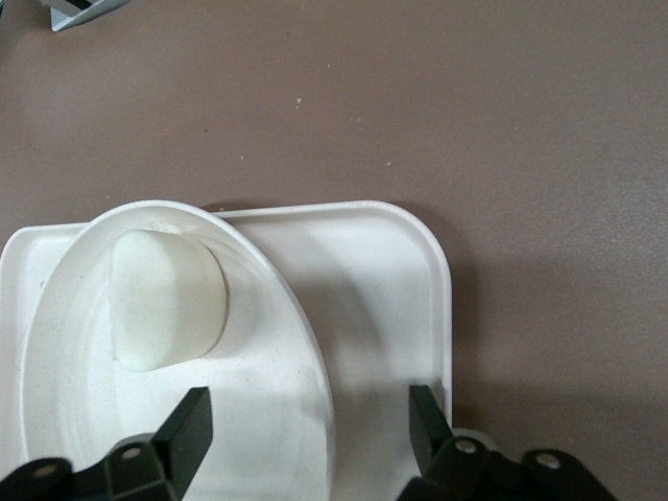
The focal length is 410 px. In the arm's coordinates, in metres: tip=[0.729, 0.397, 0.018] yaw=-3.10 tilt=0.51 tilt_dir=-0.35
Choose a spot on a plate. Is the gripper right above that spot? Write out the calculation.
Plate: at (265, 376)
Where the gripper would land: (316, 396)
Error right in the image ≈ -0.024 m
Error up in the image ≈ 0.006 m
Image right, in the arm's axes = (cos(yaw), sin(yaw)) = (cos(-3.10), sin(-3.10)) = (-0.999, -0.042)
Image up, in the arm's axes = (-sin(yaw), cos(yaw)) = (0.042, -0.999)
Move = error right · image right + error up · image up = -0.024 · (-0.999, -0.042) + 0.006 · (0.042, -0.999) = (0.024, -0.005) m
New position = tip + move = (0.729, 0.397) + (0.024, -0.005) = (0.753, 0.392) m
Distance to move = √(0.024² + (-0.005)²) = 0.025 m
Lined up (within 0.02 m)? 0.025 ≥ 0.02, so no
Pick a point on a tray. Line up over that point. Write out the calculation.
Tray: at (362, 265)
Where the gripper would land: (316, 396)
Error right in the image ≈ 0.021 m
Error up in the image ≈ 0.053 m
Image right, in the arm's axes = (cos(yaw), sin(yaw)) = (cos(-3.10), sin(-3.10)) = (-0.999, -0.042)
Image up, in the arm's axes = (-sin(yaw), cos(yaw)) = (0.042, -0.999)
Move = error right · image right + error up · image up = 0.021 · (-0.999, -0.042) + 0.053 · (0.042, -0.999) = (-0.019, -0.054) m
New position = tip + move = (0.729, 0.397) + (-0.019, -0.054) = (0.710, 0.343) m
Distance to move = √((-0.019)² + (-0.054)²) = 0.057 m
Lined up to begin with (within 0.02 m)? 0.057 ≥ 0.02, so no
